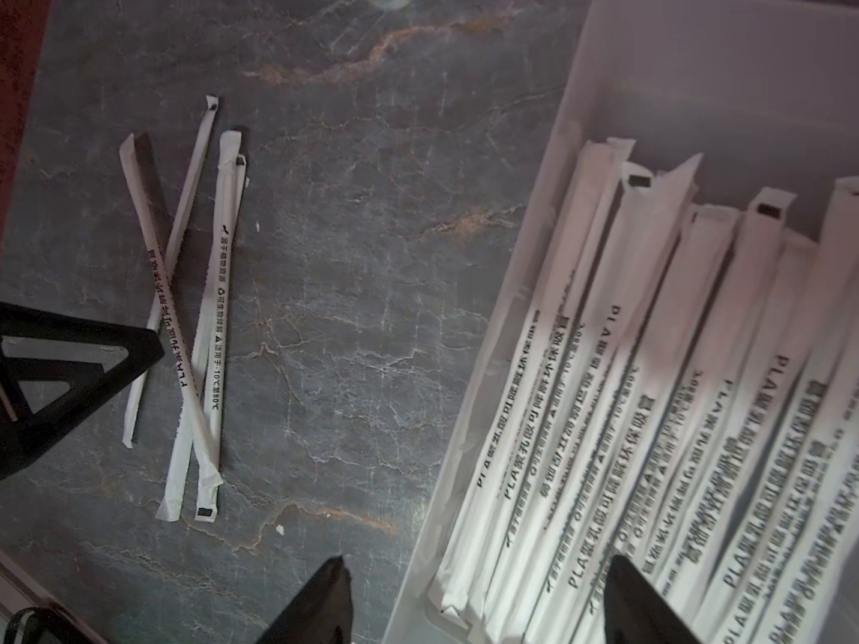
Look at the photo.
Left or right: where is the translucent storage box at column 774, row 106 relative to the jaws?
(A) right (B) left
(A)
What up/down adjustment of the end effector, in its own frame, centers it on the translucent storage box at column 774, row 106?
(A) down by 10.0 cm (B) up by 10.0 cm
(B)
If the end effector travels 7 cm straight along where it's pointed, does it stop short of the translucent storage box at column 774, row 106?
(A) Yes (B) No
(A)
